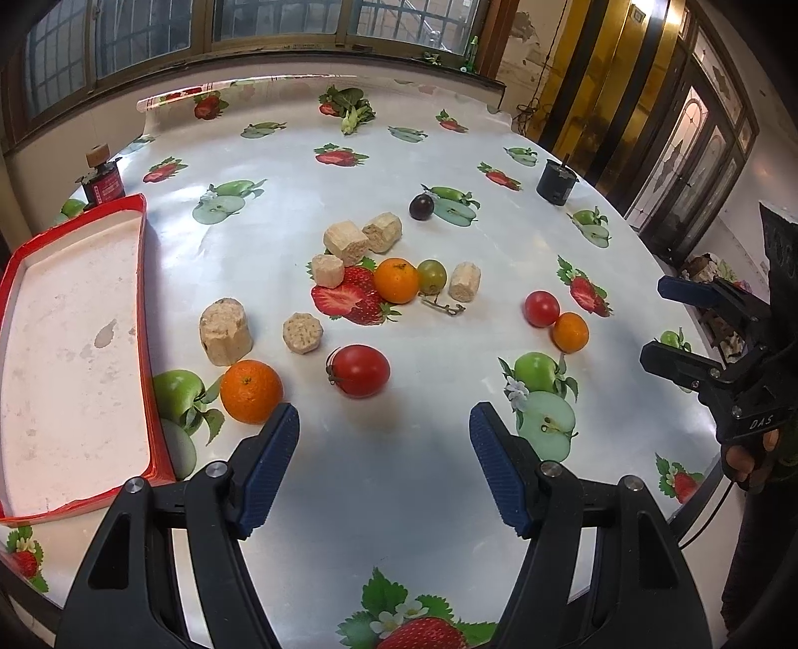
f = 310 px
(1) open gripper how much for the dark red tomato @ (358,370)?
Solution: Maybe 0.034 meters.
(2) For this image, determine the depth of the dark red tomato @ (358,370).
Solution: About 0.168 meters from the camera.
